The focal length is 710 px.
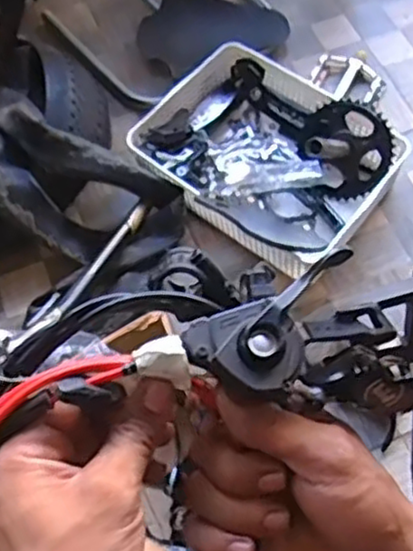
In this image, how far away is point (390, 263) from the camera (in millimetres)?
953

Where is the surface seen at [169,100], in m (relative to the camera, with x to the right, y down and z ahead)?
(-0.053, -0.251, 0.998)

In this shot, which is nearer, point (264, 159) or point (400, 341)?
point (400, 341)

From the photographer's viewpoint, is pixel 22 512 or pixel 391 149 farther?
pixel 391 149

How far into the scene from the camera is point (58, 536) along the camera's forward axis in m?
0.30

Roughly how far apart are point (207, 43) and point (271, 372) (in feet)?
2.95

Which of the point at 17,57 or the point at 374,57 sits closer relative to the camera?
the point at 17,57

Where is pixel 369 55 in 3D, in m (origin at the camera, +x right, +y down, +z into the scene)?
(0.266, -0.358, 1.114)

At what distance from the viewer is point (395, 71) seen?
43.61 inches

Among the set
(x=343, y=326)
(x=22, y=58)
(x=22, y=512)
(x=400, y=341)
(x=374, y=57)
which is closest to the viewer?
(x=22, y=512)

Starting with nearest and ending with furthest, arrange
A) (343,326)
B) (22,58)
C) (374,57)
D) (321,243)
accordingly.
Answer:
(343,326), (321,243), (22,58), (374,57)

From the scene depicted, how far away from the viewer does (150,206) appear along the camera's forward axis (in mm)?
970

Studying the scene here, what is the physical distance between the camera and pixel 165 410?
34.8 cm

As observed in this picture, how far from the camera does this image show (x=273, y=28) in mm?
1151

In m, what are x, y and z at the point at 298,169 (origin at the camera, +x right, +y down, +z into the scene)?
(0.129, -0.148, 0.980)

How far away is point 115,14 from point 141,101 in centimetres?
20.9

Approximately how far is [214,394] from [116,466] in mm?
58

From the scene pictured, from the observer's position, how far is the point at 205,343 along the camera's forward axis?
334 mm

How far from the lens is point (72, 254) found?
951mm

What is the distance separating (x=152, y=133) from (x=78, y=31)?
1.104ft

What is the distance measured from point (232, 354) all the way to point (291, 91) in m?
0.76

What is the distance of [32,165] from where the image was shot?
939mm

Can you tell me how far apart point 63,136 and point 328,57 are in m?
0.46
